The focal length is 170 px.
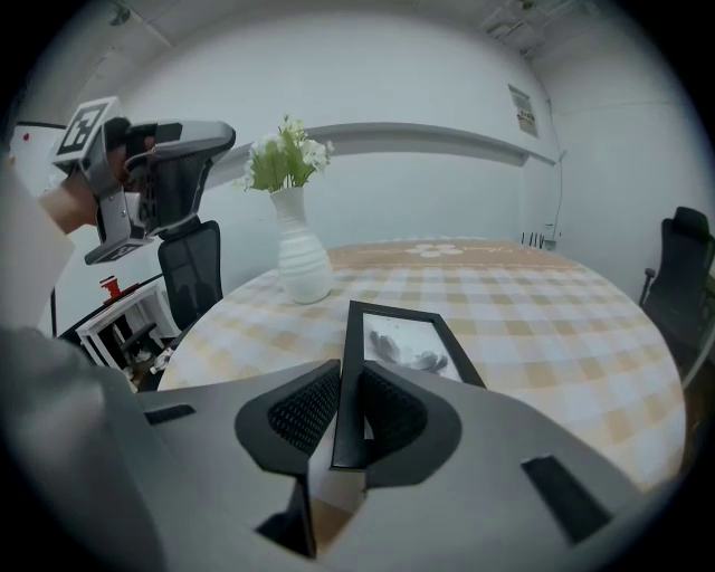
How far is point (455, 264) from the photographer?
0.38 metres

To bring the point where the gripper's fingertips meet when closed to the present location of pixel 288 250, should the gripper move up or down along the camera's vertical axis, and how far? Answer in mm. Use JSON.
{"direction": "up", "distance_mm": 107}

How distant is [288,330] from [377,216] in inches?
45.99

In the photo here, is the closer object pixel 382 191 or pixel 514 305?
pixel 514 305

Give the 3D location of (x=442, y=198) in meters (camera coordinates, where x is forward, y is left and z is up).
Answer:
(1.207, -0.694, 0.683)

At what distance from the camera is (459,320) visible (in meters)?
0.20

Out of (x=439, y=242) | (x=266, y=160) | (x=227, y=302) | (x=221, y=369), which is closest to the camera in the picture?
(x=221, y=369)

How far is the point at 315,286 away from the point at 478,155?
69.20 inches

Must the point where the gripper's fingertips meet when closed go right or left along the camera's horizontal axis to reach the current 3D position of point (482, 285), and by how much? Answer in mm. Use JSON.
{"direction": "right", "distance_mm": 229}

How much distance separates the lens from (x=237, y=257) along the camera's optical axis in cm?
124.6

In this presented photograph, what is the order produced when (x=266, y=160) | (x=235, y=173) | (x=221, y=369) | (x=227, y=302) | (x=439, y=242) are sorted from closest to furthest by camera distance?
(x=221, y=369)
(x=266, y=160)
(x=227, y=302)
(x=439, y=242)
(x=235, y=173)

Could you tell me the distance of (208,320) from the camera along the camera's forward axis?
1.007ft

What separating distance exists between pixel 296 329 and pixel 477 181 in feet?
5.71

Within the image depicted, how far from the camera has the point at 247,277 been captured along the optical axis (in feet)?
4.30

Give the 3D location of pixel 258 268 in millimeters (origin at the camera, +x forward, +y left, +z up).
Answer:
(1298, 827, 114)

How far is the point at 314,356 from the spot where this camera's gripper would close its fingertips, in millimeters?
96

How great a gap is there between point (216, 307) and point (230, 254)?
1.16 metres

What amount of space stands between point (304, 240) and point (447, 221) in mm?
1379

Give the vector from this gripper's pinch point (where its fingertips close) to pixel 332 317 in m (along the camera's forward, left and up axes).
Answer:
(0.151, 0.032, -0.002)

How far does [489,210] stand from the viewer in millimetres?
1260

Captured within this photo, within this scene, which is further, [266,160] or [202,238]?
[202,238]

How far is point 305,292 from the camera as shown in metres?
0.30

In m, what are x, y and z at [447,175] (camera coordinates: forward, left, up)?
(1.140, -0.726, 0.859)

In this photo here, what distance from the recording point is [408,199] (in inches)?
47.12

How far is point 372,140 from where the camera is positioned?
102.0 cm

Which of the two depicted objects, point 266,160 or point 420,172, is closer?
point 266,160

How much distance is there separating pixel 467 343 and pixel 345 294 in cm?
22.6
